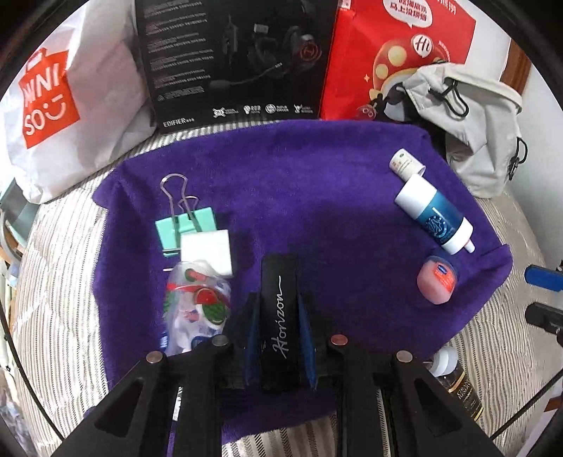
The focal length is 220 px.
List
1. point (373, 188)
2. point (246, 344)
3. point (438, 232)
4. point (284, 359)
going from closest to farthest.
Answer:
point (246, 344) < point (284, 359) < point (438, 232) < point (373, 188)

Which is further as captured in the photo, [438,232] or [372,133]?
[372,133]

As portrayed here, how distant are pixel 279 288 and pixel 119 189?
144 millimetres

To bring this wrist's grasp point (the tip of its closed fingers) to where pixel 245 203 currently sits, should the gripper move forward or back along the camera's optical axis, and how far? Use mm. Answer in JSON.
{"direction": "forward", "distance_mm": 36}

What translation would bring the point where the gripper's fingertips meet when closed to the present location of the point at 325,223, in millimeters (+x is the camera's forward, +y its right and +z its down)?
(32, 36, -51)

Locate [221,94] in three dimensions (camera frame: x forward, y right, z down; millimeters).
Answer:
(198, -65, -171)

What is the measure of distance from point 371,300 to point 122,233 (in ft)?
0.59

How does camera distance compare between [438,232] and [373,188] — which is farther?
[373,188]

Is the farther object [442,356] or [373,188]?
[373,188]

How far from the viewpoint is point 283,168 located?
7.43 inches

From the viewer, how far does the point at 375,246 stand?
0.508ft

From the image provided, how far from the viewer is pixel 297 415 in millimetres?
88

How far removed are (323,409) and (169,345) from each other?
0.281 feet

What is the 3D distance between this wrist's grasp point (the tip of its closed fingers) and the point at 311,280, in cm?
2.7

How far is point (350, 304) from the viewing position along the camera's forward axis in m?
0.13

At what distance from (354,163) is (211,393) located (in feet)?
0.72

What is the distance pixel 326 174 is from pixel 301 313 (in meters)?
0.14

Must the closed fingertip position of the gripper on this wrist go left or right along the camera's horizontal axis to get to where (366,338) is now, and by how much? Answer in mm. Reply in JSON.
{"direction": "right", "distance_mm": 57}

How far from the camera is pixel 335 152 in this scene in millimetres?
201

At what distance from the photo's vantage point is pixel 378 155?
0.21 m

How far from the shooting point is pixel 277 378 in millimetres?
95

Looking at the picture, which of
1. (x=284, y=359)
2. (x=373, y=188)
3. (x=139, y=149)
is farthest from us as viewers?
(x=139, y=149)

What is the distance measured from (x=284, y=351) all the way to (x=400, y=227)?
140 millimetres

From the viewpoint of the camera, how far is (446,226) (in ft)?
0.45

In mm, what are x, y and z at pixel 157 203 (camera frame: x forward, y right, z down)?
(157, -100, -34)

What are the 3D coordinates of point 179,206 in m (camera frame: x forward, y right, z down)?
(0.162, -0.081, -0.031)

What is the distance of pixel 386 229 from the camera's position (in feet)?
0.54
